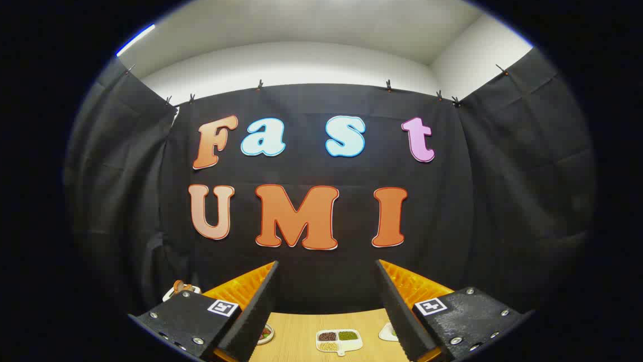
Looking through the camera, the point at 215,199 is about 0.763 meters away.
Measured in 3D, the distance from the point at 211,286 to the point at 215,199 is 0.561 meters.
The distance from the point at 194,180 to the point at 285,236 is 0.577 meters.
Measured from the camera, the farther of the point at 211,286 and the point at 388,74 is the point at 388,74.
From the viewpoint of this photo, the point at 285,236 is 0.729 meters away.
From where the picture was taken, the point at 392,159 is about 0.801 meters away.
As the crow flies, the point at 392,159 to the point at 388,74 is 1.072 meters.
